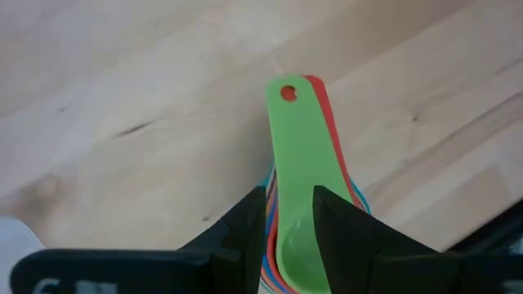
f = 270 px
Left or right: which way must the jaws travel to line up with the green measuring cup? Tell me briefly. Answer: Right for the green measuring cup.
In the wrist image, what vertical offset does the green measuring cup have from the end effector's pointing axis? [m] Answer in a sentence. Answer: Moving 0.002m up aligns it.
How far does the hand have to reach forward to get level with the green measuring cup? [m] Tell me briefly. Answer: Around 0.035m forward.
